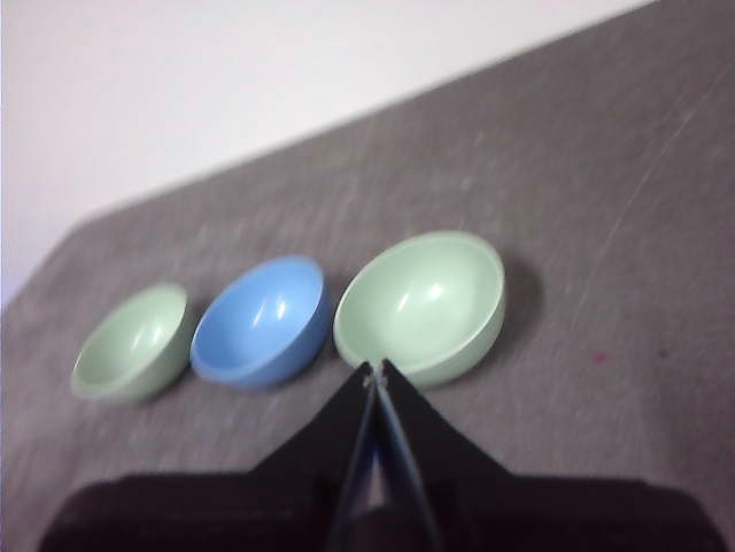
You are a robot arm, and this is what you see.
Please work out how wide the blue ridged bowl at (x=261, y=319) is. [inches] Format: JSON
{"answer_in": 5.1}

How far apart are the blue ridged bowl at (x=261, y=319) and the pale green bowl at (x=134, y=340) in real space, point to point? [inches] Format: JSON
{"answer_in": 6.5}

How far is the pale green bowl at (x=134, y=340) from where the picture was taken? [inches] Format: JSON
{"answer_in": 22.7}

